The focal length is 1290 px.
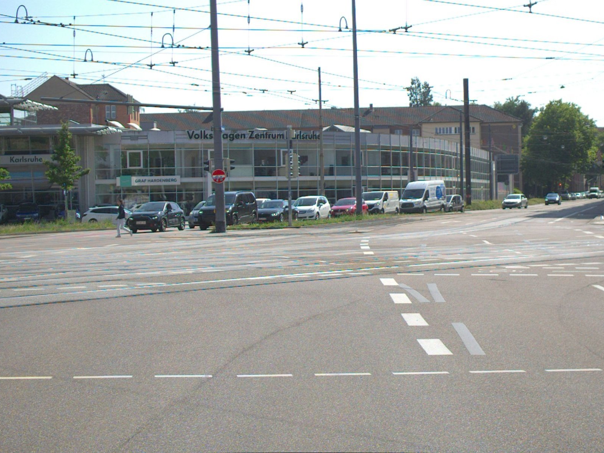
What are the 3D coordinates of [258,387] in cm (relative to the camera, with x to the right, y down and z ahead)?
(-36, 134, 1078)

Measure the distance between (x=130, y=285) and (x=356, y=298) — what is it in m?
4.77

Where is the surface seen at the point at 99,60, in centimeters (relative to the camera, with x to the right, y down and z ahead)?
(-552, -452, 3537)

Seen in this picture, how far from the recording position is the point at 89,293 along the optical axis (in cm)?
2064

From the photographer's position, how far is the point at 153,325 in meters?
15.9

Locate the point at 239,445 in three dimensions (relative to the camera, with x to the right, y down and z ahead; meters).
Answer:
(-0.40, 1.39, 8.27)

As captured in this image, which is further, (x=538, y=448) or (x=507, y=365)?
(x=507, y=365)

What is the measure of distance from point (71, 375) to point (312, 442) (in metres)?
3.92

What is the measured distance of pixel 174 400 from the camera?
10100 millimetres

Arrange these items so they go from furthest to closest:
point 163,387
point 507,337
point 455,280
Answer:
point 455,280
point 507,337
point 163,387

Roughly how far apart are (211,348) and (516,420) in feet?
16.7

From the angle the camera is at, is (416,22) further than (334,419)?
Yes

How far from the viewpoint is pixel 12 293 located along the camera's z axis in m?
20.9

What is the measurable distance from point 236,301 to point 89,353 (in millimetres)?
6203

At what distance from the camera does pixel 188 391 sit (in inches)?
417

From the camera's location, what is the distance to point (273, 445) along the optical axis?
8.09m

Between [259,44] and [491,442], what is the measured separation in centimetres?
2824

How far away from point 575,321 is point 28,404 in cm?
851

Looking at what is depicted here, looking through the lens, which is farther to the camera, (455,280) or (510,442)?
(455,280)

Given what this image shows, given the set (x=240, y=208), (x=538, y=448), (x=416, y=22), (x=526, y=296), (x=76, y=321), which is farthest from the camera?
(x=240, y=208)

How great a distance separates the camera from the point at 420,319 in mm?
16537

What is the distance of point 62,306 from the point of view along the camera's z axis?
723 inches

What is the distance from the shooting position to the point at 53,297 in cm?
1962
